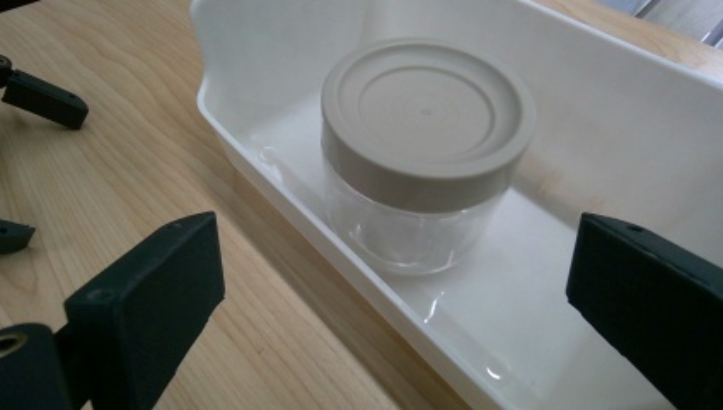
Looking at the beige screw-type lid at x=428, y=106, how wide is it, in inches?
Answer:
Somewhere near 2.9 inches.
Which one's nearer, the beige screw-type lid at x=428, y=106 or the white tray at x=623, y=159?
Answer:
The beige screw-type lid is nearer.
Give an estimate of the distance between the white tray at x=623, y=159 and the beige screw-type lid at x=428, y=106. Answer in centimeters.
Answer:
My estimate is 11.0 centimeters.
